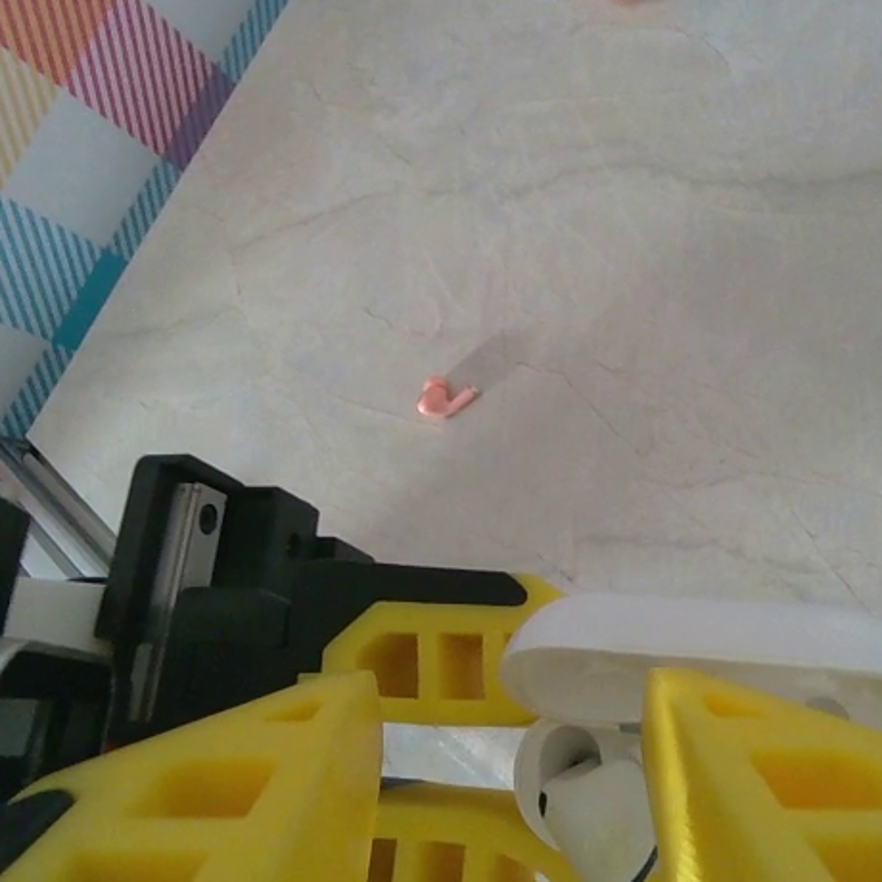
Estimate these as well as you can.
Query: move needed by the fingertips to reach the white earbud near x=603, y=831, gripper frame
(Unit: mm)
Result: 13 right, 24 down, 1 forward
